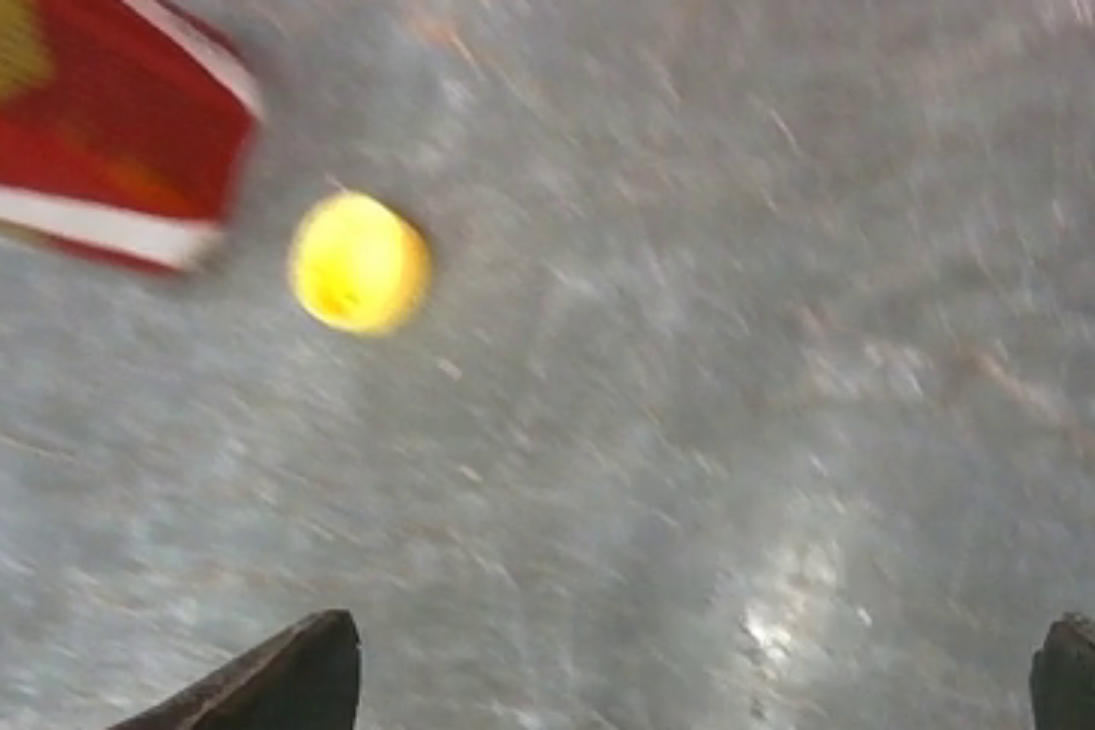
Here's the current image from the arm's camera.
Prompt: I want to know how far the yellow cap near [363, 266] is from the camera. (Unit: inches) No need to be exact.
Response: 11 in.

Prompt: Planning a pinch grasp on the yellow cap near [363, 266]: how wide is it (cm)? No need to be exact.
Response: 3 cm.

